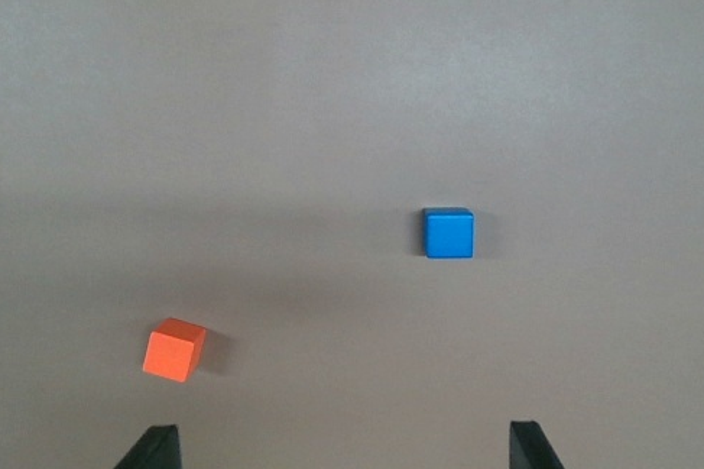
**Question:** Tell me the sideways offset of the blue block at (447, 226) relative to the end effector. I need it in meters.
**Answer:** right: 0.084 meters

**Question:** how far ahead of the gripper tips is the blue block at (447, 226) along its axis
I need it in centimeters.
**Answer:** approx. 43.8 centimeters

